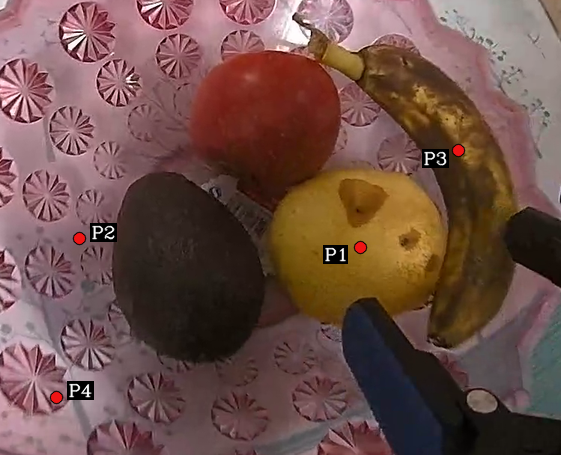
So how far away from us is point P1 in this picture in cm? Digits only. 16.6
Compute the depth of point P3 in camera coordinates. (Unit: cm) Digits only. 18.8
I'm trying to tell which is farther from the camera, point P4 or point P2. point P2
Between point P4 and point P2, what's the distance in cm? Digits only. 7.4
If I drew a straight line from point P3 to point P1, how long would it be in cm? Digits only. 6.6
